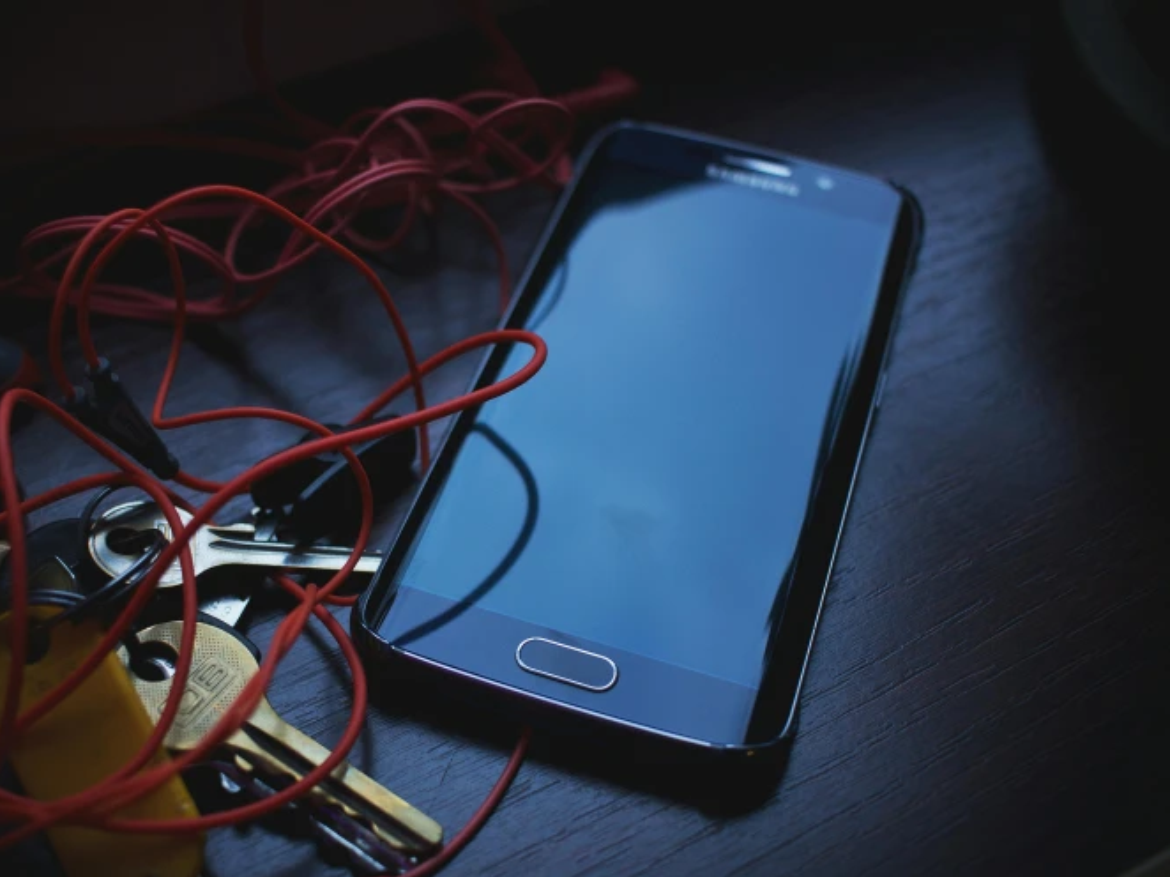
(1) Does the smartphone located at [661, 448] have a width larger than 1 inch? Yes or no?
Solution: yes
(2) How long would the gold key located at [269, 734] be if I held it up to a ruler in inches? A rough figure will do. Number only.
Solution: 2
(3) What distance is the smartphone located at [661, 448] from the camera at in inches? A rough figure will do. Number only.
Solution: 13
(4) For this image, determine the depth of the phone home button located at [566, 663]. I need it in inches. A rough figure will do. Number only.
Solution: 12
